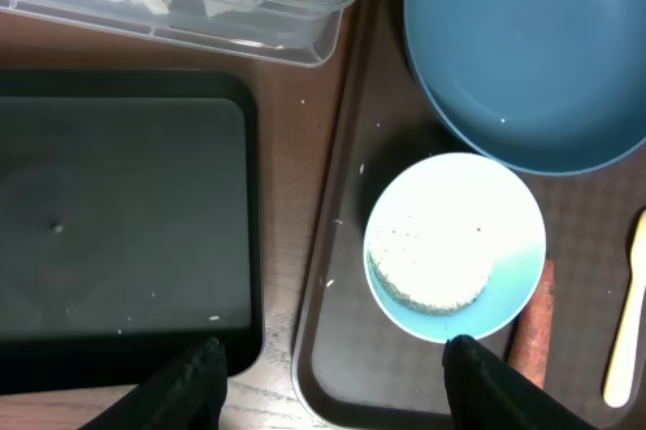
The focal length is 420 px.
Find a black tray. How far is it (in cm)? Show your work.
Location: (87, 169)
Endpoints: (87, 70), (87, 386)
Size in the image = 386 − 70 = 316 px
True size ≈ 20.7 cm
Distance = focal length × true size ÷ size in the image = 420 × 20.7 ÷ 316 = 27.5 cm
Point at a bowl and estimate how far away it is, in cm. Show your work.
Location: (460, 190)
Endpoints: (364, 248), (545, 248)
Size in the image = 545 − 364 = 181 px
True size ≈ 11.7 cm
Distance = focal length × true size ÷ size in the image = 420 × 11.7 ÷ 181 = 27.1 cm
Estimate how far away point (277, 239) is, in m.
0.295
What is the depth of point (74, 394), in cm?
28.3
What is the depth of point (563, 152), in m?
0.285
